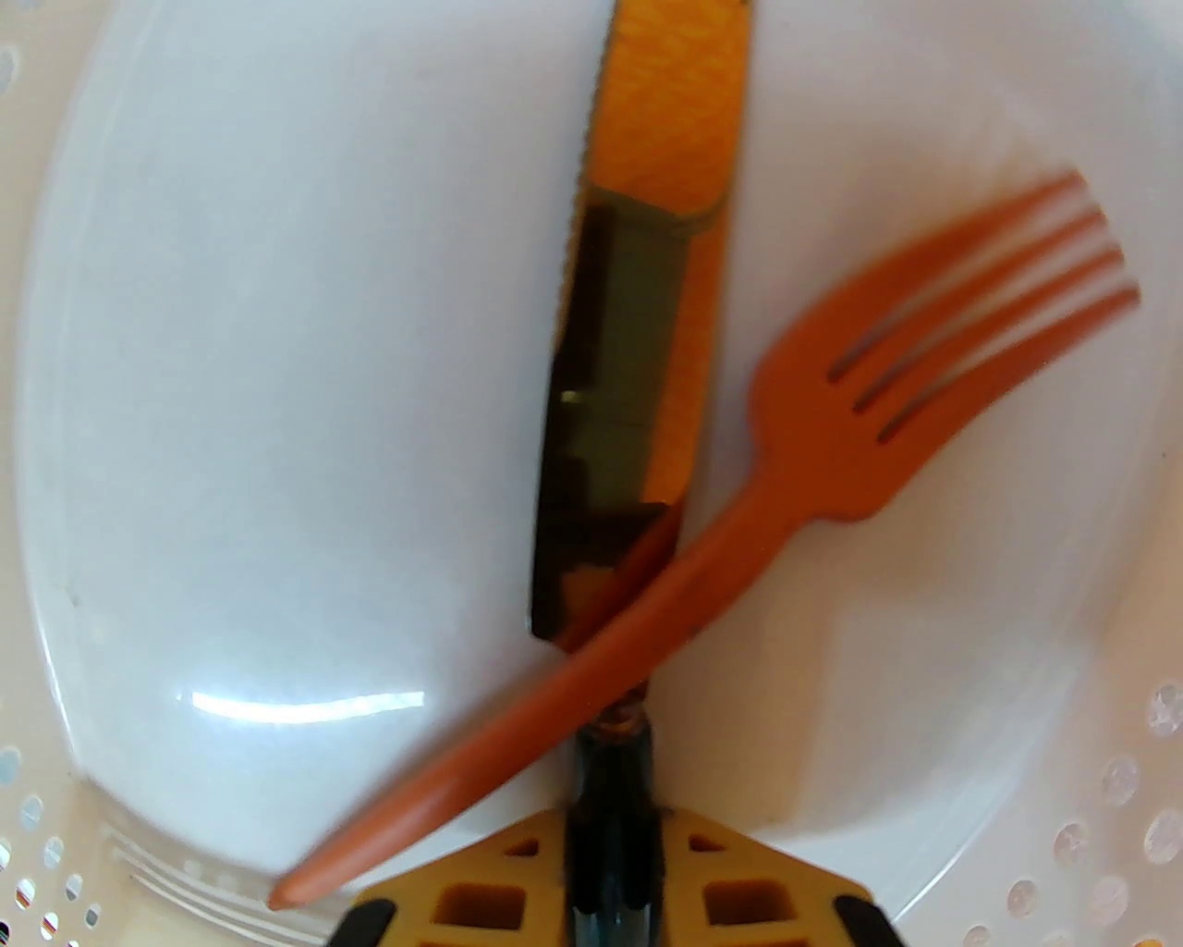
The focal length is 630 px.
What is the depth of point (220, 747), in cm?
8.2
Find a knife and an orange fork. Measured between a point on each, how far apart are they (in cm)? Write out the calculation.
Knife: pixel (637, 368), depth: about 6.4 cm
Orange fork: pixel (834, 436), depth: about 6.6 cm
Offset across the image: about 2.3 cm
Depth offset = 6.6 - 6.4 = 0.2 cm
Total distance = sqrt(offset across the image^2 + depth offset^2) = sqrt(2.3^2 + 0.2^2) = 2.3 cm
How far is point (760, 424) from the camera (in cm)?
6.5
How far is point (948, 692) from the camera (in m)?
0.079
